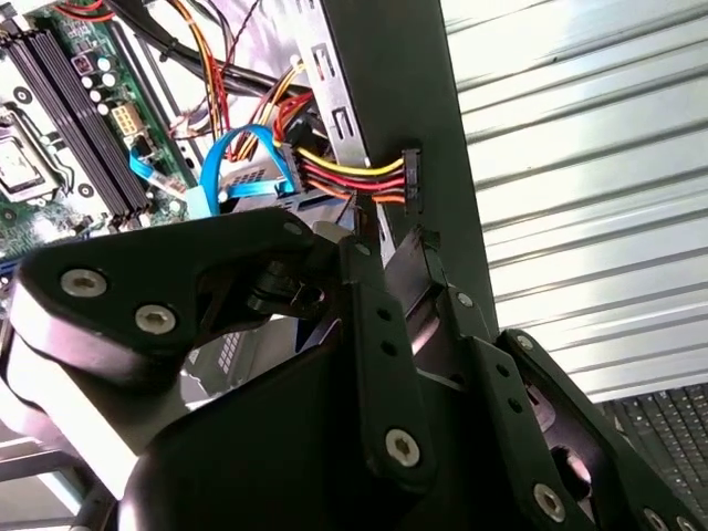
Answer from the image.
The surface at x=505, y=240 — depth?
39.2 centimeters.

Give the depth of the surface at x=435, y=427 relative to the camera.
8.0 centimeters.

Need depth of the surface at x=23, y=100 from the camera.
31.3 centimeters.

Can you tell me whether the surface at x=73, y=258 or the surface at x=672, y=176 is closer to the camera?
The surface at x=73, y=258.

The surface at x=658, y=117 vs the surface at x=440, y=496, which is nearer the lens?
The surface at x=440, y=496.

